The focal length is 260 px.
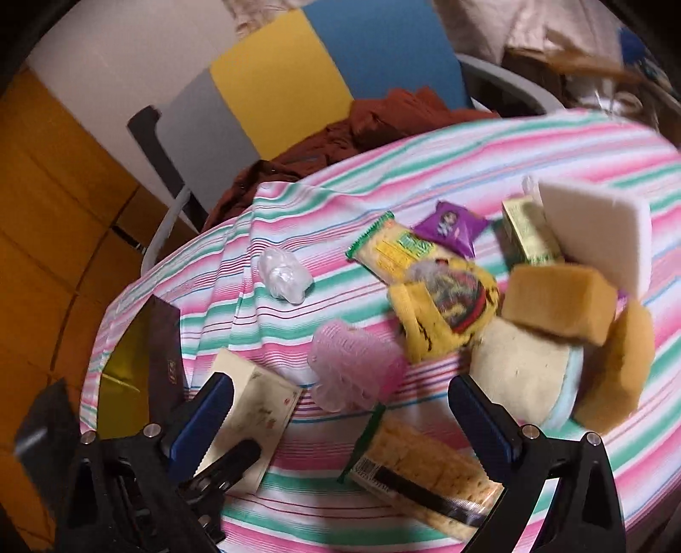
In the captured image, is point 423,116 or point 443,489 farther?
point 423,116

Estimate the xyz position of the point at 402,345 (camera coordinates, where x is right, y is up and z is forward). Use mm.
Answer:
(48, -36, 192)

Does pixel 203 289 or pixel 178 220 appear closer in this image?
pixel 203 289

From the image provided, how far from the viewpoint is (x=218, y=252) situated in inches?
15.65

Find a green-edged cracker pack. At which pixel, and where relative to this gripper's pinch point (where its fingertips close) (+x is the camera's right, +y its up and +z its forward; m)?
(392, 251), offset (0.044, 0.075, 0.087)

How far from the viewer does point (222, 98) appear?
638 millimetres

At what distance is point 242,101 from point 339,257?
0.80 metres

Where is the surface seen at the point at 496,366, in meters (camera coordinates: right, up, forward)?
(0.087, -0.038, 0.123)

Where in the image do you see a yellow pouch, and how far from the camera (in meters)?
(447, 314), 0.139 meters

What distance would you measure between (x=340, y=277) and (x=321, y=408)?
0.12 m

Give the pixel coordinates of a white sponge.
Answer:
(596, 229)

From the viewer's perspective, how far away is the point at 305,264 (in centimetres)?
27.4

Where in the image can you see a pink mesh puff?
(353, 365)

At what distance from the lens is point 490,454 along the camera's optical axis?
0.07 m

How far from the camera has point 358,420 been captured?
17.5 centimetres

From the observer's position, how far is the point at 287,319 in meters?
0.25

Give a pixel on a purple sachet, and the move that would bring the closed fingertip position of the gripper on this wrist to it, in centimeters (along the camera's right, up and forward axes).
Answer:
(450, 225), offset (8.9, 9.5, 6.2)

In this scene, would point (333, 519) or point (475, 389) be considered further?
point (333, 519)

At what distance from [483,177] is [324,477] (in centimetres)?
31.7

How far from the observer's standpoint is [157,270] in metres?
0.53

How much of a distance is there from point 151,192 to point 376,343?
66.56 inches

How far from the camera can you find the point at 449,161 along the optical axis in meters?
0.26
